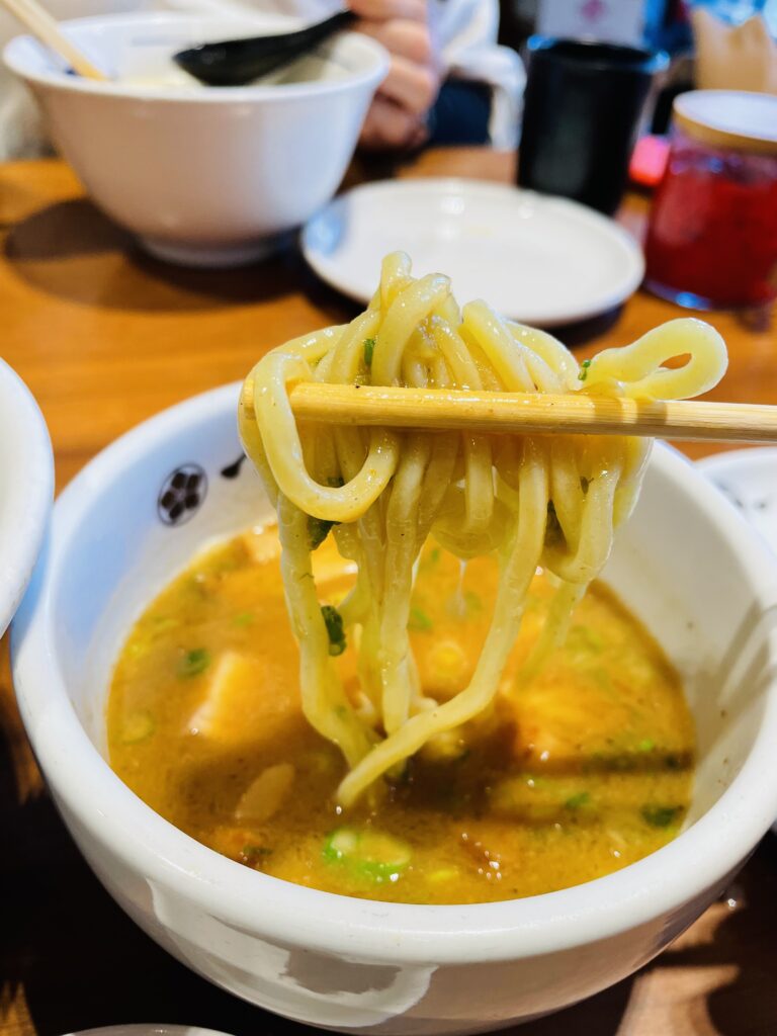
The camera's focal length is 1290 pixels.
Q: Find which of the thick wheat noodles at column 443, row 493 and the black cup at column 583, row 117 lies farther from the camera.
A: the black cup
Q: From where this photo was taken, how far away is pixel column 34, row 224?
A: 528 millimetres
Q: does the white ceramic plate at column 480, row 248 sit closer to the lens than pixel column 756, row 499 does
(Y/N)
A: N
Q: Can you tell if pixel column 278, row 68 is more than 1000 millimetres away from the camera? (Y/N)
A: N
Q: What's the camera depth reading for pixel column 265, row 831?
A: 305 millimetres
Q: If you measured straight from the black cup at column 583, row 117 to the white ceramic plate at column 480, row 248 with a ruler, what would you get?
A: 69 millimetres
